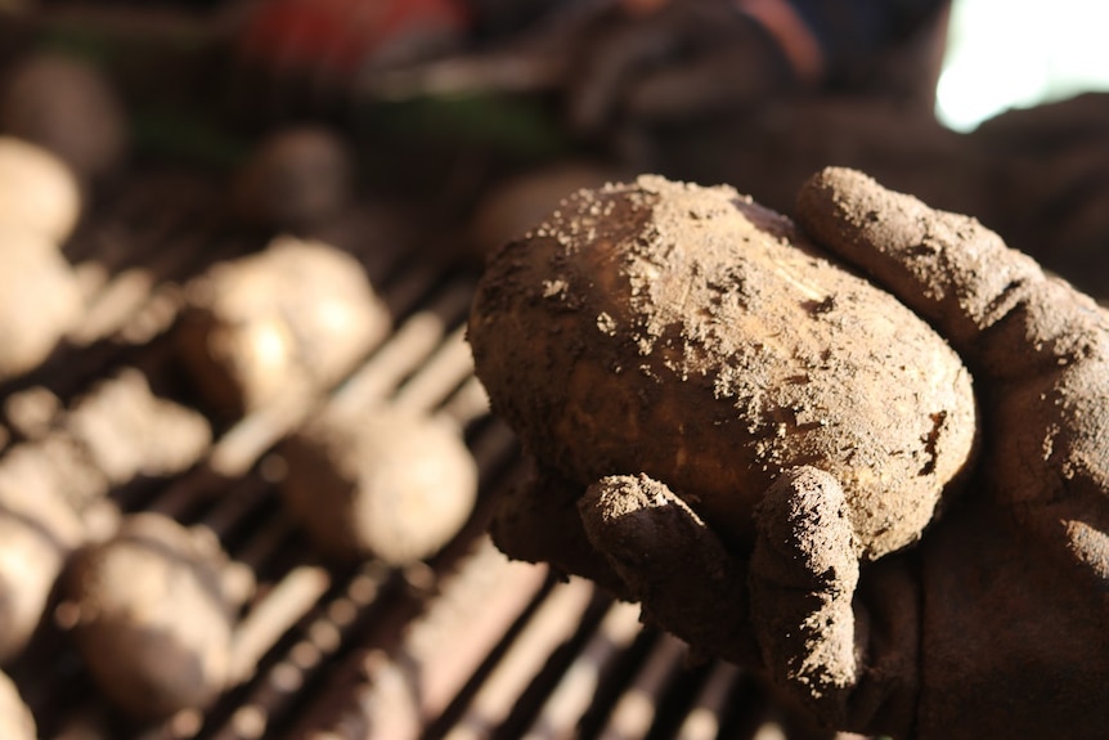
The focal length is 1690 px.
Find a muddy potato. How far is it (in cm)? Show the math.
Pixel: (719, 362)
Edges: (484, 281), (970, 447)
Apparent span = √((970 − 484)² + (447 − 281)²) = 514 px
Actual span ≈ 11.0 cm
Depth = focal length × actual span ÷ apparent span = 1690 × 11.0 ÷ 514 = 36.2 cm
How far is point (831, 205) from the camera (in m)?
0.379
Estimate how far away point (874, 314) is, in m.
0.363
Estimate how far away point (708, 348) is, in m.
0.357
